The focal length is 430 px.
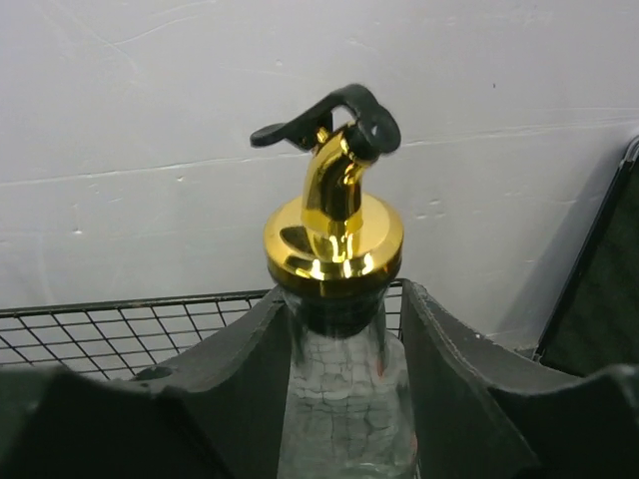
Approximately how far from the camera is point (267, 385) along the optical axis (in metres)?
0.092

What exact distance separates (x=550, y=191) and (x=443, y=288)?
0.380 feet

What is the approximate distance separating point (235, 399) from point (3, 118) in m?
0.229

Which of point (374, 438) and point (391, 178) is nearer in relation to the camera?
point (374, 438)

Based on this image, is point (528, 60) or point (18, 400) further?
point (528, 60)

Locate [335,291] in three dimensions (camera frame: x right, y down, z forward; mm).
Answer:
(4, 13, 110)

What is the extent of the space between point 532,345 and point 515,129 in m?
0.267

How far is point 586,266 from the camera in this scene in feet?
1.008

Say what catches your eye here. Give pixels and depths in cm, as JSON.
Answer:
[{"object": "gold-spouted bottle", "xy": [333, 238], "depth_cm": 10.8}]

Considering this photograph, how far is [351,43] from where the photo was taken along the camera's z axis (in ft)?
0.714

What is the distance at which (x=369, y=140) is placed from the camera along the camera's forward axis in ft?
0.286

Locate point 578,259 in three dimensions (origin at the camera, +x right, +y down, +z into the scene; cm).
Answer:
(19.4, 1.5, 30.7)

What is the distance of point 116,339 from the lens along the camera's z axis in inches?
12.72

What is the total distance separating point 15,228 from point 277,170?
6.32 inches

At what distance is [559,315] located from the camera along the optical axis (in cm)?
33.2

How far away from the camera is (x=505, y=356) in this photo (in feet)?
0.267

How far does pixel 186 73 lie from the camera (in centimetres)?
22.0

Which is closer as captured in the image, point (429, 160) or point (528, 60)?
point (528, 60)
